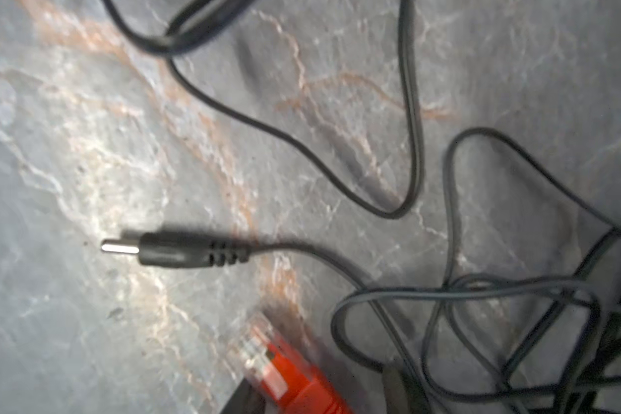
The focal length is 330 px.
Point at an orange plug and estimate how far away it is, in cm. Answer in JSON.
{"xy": [291, 382], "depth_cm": 8.6}
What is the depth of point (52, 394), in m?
0.094
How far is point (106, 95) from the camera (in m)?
0.082
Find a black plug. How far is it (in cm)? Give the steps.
Location: (165, 250)
Opposite edges: (100, 245), (250, 255)
Apparent size = √((250 − 100)² + (255 − 245)²) = 150 px
True size ≈ 3.9 cm
Distance = focal length × true size ÷ apparent size = 330 × 3.9 ÷ 150 = 8.6 cm
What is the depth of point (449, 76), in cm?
8.6
